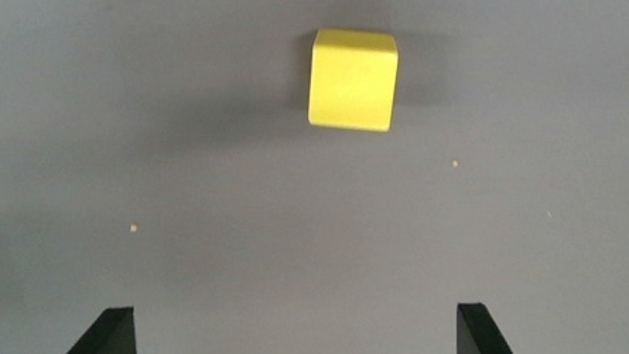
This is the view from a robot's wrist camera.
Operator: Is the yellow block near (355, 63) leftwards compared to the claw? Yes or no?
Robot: No
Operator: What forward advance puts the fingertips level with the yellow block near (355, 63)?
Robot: 17 cm
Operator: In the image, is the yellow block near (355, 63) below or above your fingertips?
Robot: Above
